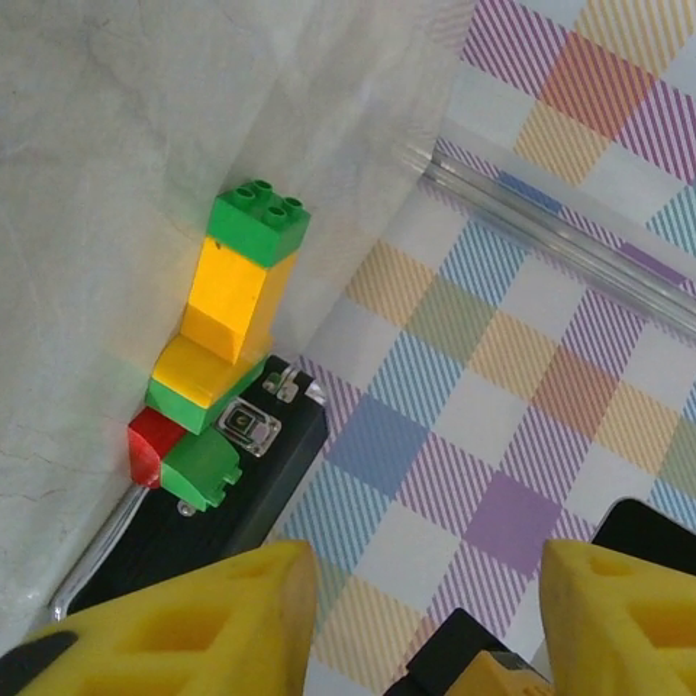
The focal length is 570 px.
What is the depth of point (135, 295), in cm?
22.2
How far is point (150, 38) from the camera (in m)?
0.156
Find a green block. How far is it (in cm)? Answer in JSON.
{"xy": [260, 224], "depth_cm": 23.9}
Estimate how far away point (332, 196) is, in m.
0.397
